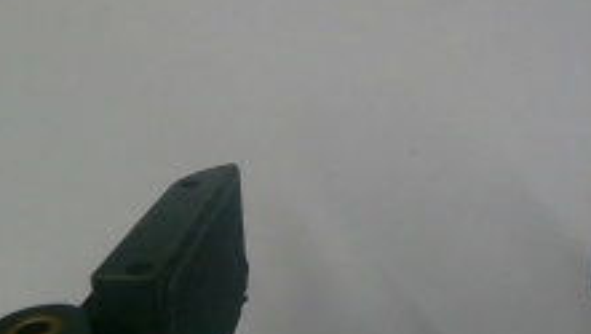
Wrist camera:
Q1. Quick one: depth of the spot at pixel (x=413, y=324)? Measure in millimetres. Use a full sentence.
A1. From the viewpoint of this photo, the spot at pixel (x=413, y=324) is 137 mm away.

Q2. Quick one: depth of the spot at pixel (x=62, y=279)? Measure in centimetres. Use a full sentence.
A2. The distance from the camera to the spot at pixel (x=62, y=279) is 15.1 cm.

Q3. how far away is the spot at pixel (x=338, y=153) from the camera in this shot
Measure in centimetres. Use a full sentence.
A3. The camera sees the spot at pixel (x=338, y=153) at a depth of 16.7 cm.

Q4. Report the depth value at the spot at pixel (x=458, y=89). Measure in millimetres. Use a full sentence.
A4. In camera coordinates, the spot at pixel (x=458, y=89) has a depth of 178 mm.

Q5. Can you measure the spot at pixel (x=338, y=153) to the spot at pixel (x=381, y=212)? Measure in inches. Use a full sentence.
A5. The segment joining the spot at pixel (x=338, y=153) and the spot at pixel (x=381, y=212) has a length of 0.9 in.

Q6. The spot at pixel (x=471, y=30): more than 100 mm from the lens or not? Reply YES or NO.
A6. YES

